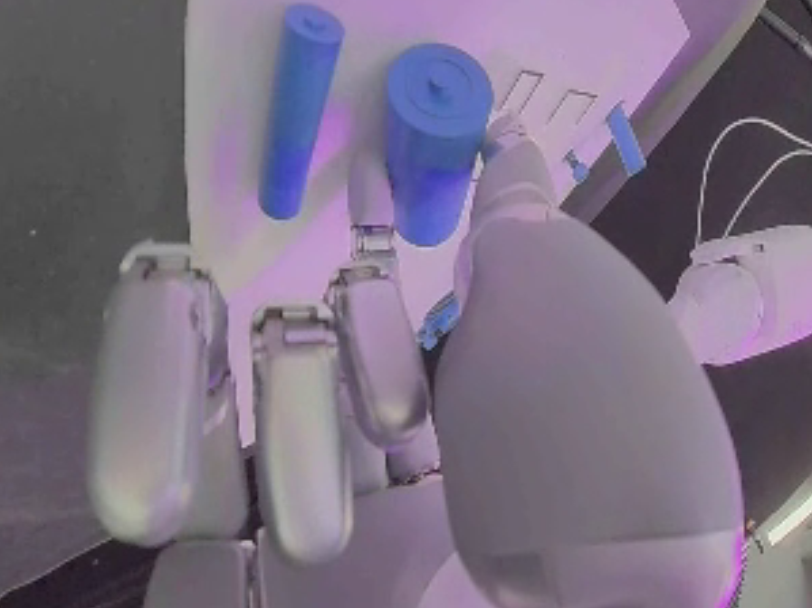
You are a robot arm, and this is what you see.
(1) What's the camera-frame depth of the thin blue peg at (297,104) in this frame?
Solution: 0.076 m.
